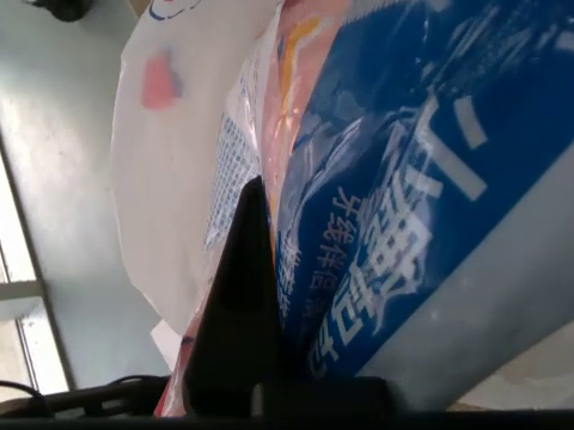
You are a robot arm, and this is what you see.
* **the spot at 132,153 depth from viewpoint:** 7 in.
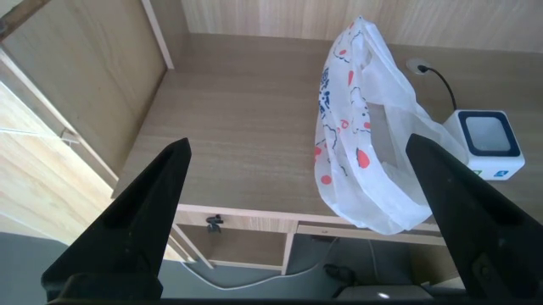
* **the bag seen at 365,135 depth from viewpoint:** 15 in.
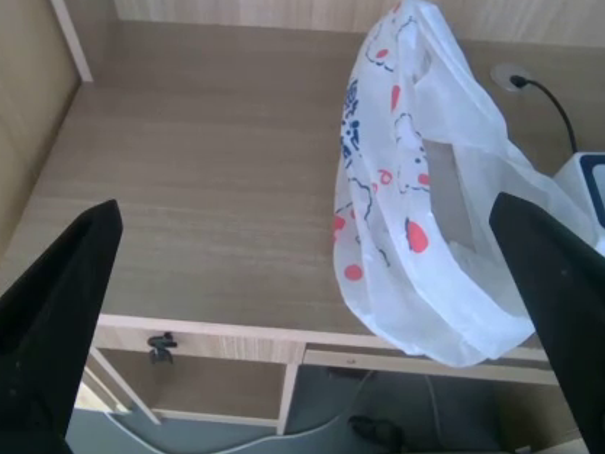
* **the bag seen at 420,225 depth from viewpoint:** 15 in.
